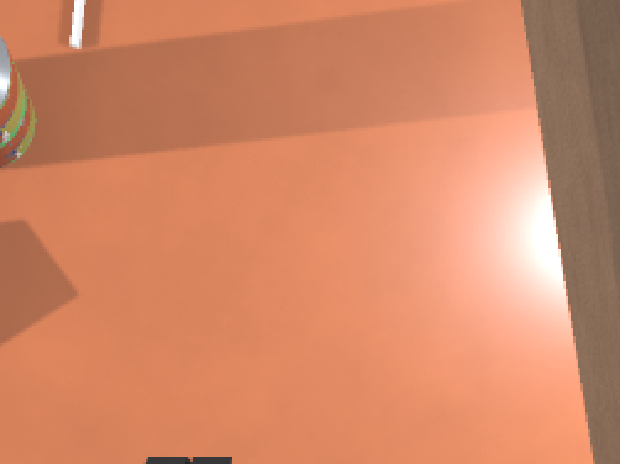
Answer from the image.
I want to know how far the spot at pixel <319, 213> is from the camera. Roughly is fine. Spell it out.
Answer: Four hundred eighty-two millimetres.
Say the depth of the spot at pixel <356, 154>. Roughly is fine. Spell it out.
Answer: Four hundred eighty-eight millimetres.
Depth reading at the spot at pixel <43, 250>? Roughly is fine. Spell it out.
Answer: Four hundred forty-six millimetres.
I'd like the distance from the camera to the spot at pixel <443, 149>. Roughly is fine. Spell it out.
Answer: Five hundred one millimetres.
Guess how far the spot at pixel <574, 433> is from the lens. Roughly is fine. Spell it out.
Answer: Five hundred nineteen millimetres.
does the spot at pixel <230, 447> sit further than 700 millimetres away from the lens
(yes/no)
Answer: No.
